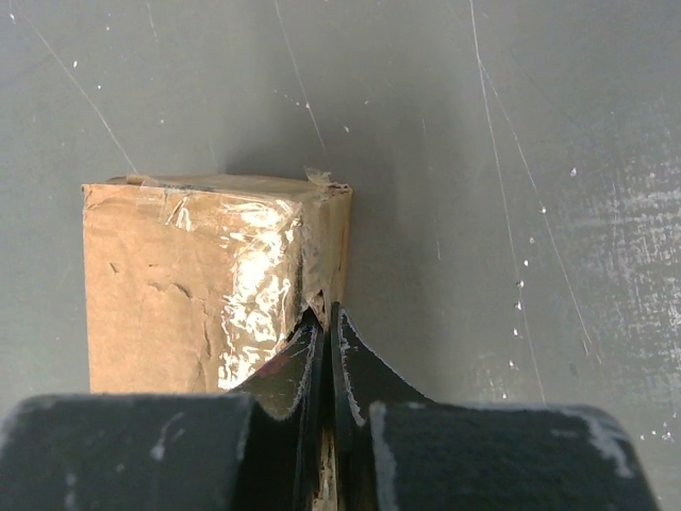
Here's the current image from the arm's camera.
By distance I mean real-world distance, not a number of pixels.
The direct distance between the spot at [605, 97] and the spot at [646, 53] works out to 0.016 metres.
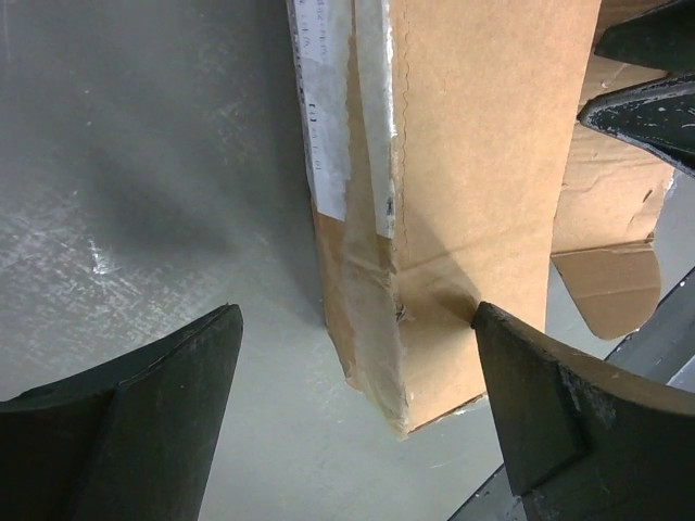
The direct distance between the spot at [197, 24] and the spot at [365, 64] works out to 0.066 metres.
